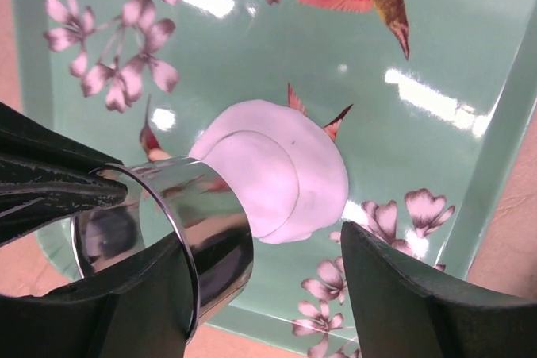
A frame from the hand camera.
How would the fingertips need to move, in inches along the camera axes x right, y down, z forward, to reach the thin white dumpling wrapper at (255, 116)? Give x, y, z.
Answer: -0.5, -2.4, 2.8
